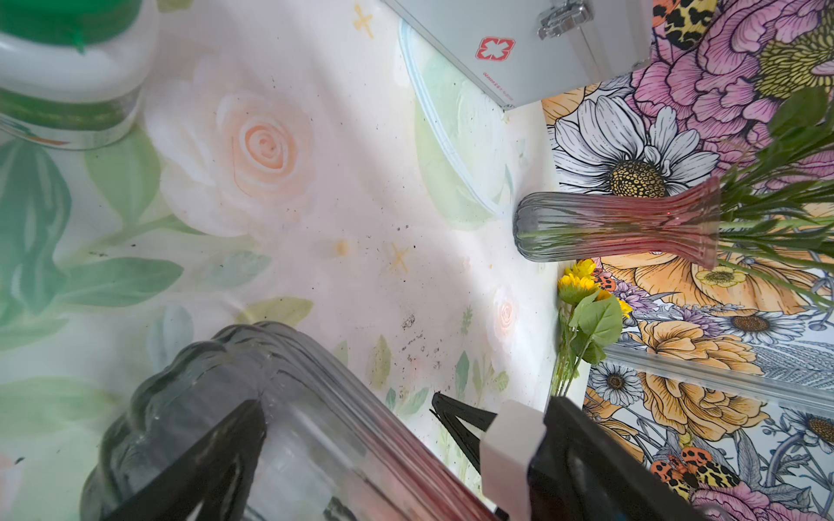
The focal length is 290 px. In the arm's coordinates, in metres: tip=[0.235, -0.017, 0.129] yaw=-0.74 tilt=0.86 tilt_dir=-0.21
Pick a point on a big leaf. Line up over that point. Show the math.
Big leaf: at (114, 283)
Going straight down, the gripper lands at: (267, 327)
Error right in the picture ≈ -0.066 m
Error up in the picture ≈ 0.035 m
Picture right, in the arm's axes = (cos(yaw), sin(yaw)) = (cos(-0.74), sin(-0.74)) = (0.738, -0.674)
Picture up, in the arm's axes = (-sin(yaw), cos(yaw)) = (0.674, 0.738)
Move = error right × picture right + error up × picture up = -0.066 × (0.738, -0.674) + 0.035 × (0.674, 0.738) = (-0.025, 0.070) m
Target = tip + move = (0.235, -0.017) + (-0.025, 0.070) = (0.210, 0.053) m
Distance to move = √((-0.025)² + 0.070²) = 0.074 m
Already lined up (within 0.02 m)? 0.074 ≥ 0.02, so no
